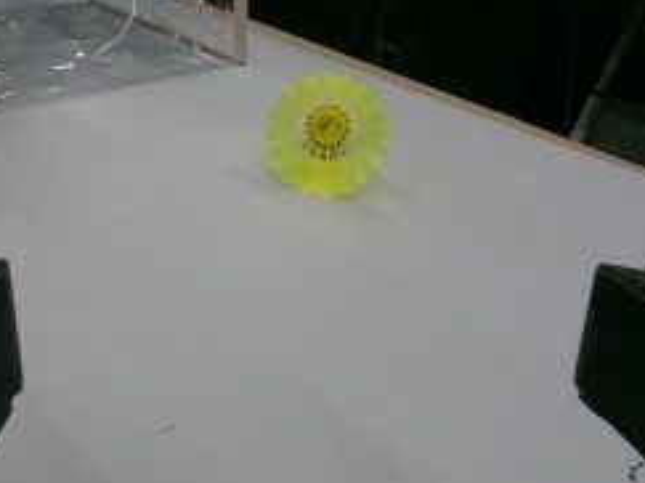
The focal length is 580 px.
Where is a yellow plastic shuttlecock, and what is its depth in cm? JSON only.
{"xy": [330, 128], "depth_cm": 30.6}
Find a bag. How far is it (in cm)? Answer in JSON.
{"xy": [83, 25], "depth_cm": 48.1}
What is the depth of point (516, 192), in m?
0.35
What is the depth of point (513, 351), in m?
0.23
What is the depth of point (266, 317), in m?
0.23
